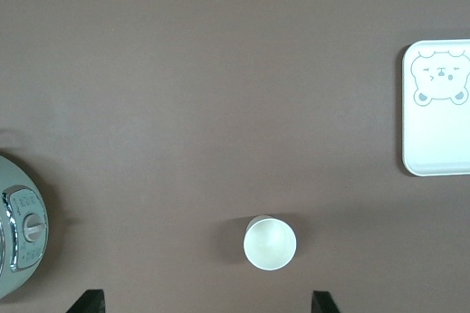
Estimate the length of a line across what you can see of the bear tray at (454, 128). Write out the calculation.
True size ≈ 22.2 cm
Opposite edges: (459, 40), (459, 174)
Size in the image = 174 - 40 = 134 px
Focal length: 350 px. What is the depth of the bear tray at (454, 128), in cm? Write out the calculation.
Distance = focal length × true size / size in the image = 350 × 22.2 / 134 = 58.0 cm
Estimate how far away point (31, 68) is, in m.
0.56
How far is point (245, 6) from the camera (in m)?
0.57
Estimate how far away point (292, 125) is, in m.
0.58
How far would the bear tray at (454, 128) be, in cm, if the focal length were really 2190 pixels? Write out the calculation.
Distance = focal length × true size / size in the image = 2190 × 22.2 / 134 = 362.8 cm
